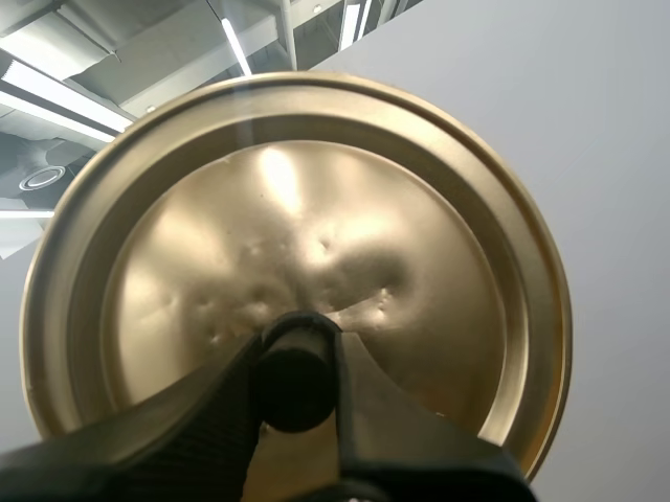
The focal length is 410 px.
> What's the distance from my viewpoint to the spot at pixel (288,27)?
Around 1.803 meters.
> What's the distance from my viewpoint to the spot at pixel (581,220)?
Around 0.354 meters.
> What's the distance from my viewpoint to the spot at pixel (485,96)?
Around 0.354 meters.
> What's the distance from my viewpoint to the spot at pixel (638,248)?
Around 0.357 meters.
> What's the distance from my viewpoint to the spot at pixel (559,442)?
Around 0.366 meters.
> What's the distance from my viewpoint to the spot at pixel (436,233)?
Around 0.162 meters.
